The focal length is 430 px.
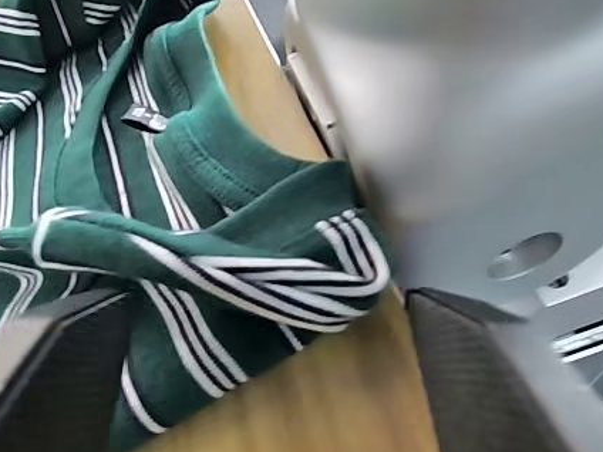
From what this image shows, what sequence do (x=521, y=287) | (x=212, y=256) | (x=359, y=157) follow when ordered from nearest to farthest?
(x=212, y=256) → (x=359, y=157) → (x=521, y=287)

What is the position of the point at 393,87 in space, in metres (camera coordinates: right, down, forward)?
(0.021, -0.032, 0.104)

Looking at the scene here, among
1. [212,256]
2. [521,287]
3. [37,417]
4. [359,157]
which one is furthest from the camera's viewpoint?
[521,287]

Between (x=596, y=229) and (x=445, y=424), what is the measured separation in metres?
0.092

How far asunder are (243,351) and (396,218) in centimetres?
5.2

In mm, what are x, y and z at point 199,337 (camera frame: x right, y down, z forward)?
(-24, 27, 99)

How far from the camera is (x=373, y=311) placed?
101mm

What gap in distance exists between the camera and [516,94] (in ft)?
0.328

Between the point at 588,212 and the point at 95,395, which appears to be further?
the point at 588,212

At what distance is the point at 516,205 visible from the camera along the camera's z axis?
0.388 ft

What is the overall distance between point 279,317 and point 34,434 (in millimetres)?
46

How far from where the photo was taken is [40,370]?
60 mm

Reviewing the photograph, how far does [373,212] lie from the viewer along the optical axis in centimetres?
11.9

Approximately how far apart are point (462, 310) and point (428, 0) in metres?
0.062

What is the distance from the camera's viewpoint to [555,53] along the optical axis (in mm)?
98

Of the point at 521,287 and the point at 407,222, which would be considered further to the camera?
the point at 521,287

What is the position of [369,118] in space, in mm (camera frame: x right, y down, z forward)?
(16, -26, 109)

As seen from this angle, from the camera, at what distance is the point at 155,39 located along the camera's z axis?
0.590 ft

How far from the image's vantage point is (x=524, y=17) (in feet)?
0.303

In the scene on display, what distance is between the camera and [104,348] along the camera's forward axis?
7.9 cm

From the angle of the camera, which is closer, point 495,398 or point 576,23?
point 495,398
